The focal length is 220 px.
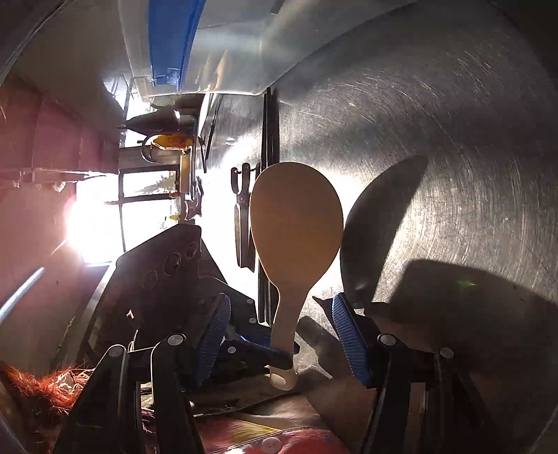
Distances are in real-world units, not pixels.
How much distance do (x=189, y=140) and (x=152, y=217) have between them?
226.1cm

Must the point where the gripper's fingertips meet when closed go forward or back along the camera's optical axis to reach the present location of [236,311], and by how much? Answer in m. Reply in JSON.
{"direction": "forward", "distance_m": 0.078}

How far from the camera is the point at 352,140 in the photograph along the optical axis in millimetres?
113

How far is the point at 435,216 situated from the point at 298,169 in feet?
0.25

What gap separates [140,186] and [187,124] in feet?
7.85

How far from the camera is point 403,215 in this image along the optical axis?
9.1 centimetres

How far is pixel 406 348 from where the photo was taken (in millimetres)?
66

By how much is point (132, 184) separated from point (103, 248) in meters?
1.10

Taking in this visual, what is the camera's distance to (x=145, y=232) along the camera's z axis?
2965 mm

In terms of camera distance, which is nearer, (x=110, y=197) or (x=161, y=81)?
(x=161, y=81)

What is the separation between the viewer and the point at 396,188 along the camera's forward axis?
0.304 feet

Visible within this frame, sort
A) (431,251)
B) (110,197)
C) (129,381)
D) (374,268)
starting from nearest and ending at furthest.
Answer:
(129,381)
(431,251)
(374,268)
(110,197)

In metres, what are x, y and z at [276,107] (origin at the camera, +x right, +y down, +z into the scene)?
(0.001, -0.142, 0.195)

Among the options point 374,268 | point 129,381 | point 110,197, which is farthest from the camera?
point 110,197

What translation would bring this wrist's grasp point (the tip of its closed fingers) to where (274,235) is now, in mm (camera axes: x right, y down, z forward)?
(-2, -40, -7)

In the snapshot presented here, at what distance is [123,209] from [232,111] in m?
3.28

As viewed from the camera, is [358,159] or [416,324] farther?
[358,159]

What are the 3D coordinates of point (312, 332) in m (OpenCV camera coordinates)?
(0.031, 0.077, 0.169)

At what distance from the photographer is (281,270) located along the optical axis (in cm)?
12.6

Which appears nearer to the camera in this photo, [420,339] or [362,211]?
[420,339]

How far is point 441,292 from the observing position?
0.241 ft

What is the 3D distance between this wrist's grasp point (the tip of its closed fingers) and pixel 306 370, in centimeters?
10.5

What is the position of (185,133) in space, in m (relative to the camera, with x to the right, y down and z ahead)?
(-0.580, -0.695, 1.161)

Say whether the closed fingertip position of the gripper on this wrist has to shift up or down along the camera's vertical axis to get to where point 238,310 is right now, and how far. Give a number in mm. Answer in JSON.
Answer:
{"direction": "down", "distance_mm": 33}

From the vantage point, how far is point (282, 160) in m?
0.20

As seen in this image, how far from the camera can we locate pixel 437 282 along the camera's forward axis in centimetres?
7.6

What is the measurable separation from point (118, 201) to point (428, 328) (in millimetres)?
3535
